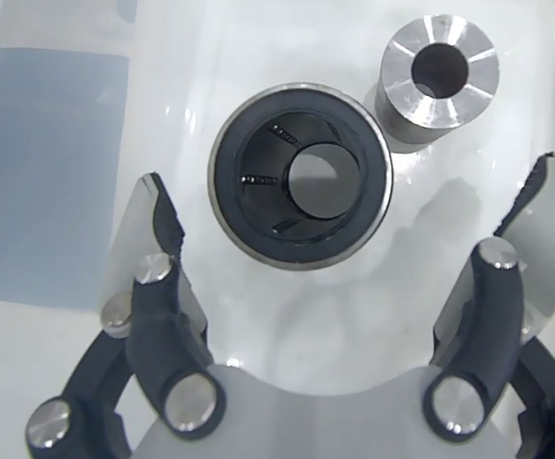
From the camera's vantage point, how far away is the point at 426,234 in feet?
0.507

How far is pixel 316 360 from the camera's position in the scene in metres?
0.174

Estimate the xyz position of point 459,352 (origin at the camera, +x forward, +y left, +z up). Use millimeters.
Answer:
(66, -33, -23)

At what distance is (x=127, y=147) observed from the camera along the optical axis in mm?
184

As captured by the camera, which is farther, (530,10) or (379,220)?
(530,10)

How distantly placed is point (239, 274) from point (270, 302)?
0.76 inches

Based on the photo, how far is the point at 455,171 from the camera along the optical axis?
5.82 inches

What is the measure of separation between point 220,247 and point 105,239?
0.059 metres

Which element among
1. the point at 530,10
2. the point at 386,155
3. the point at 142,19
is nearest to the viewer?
the point at 386,155

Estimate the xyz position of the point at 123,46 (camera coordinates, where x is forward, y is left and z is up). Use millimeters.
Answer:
(160, 71, 81)

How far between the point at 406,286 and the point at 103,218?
146 millimetres

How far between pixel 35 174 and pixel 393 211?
5.16 inches

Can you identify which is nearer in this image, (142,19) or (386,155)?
(386,155)

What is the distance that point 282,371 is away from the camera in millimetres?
178

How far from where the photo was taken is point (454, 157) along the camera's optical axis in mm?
147

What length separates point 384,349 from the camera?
0.543ft

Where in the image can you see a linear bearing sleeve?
(301, 185)

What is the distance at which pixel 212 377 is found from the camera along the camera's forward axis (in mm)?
68
